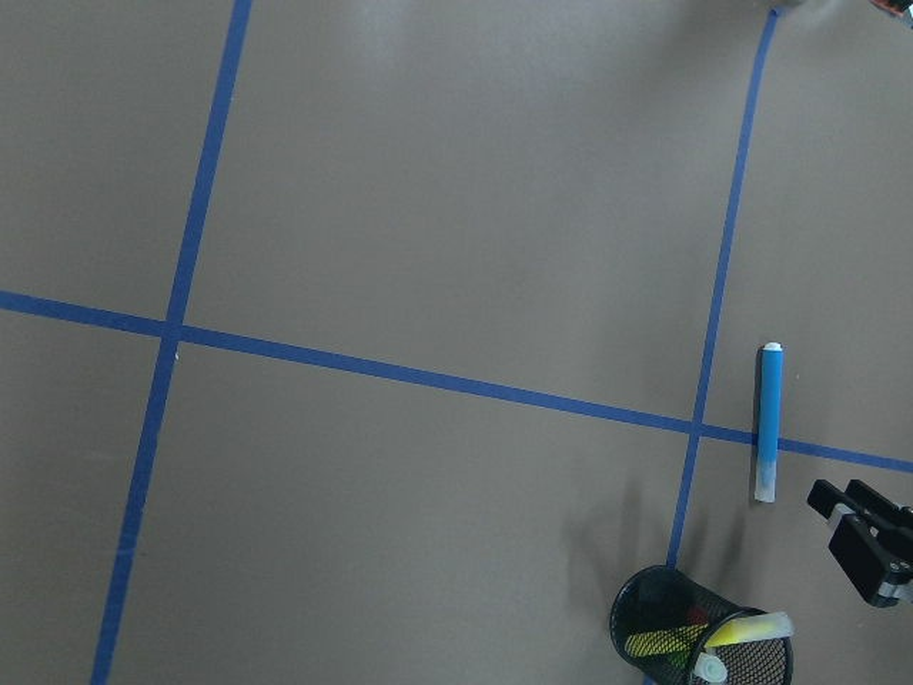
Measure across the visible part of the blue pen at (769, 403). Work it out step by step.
True size ~ 13.3 cm
Edges: (765, 501), (772, 343)
Size in pixels = sqrt((772 - 765)**2 + (501 - 343)**2) = 158 px
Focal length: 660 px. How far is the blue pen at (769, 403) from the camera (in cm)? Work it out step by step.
Distance from the camera = focal length * true size / size in pixels = 660 * 13.3 / 158 = 55.6 cm
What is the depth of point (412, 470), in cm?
46.1
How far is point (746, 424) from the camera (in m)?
0.557
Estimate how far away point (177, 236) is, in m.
0.407
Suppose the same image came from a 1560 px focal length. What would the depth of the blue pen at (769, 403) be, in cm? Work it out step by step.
Distance from the camera = focal length * true size / size in pixels = 1560 * 13.3 / 158 = 131.3 cm
